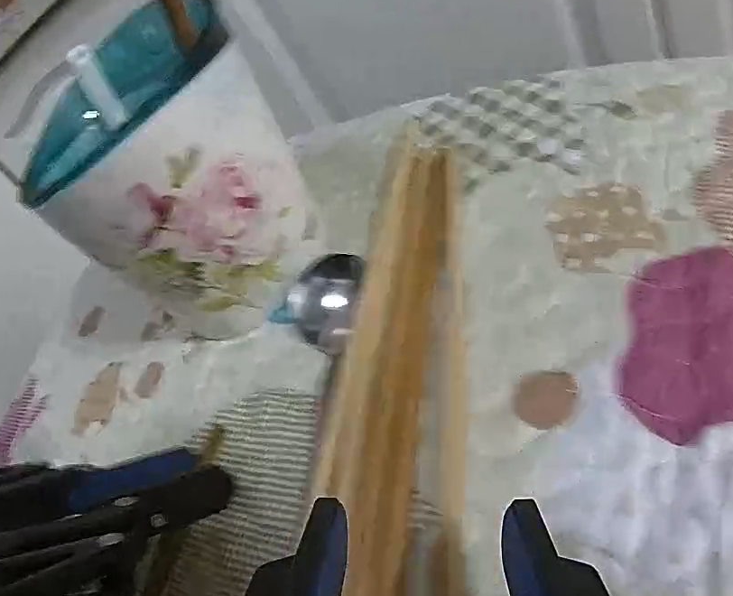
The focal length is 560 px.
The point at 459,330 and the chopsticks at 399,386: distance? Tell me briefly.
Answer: Estimated: 1.2 inches.
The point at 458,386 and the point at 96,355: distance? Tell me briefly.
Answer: Estimated: 10.0 inches.
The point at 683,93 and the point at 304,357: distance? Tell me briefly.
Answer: Estimated: 8.7 inches.
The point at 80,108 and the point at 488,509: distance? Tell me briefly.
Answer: Estimated: 10.7 inches.
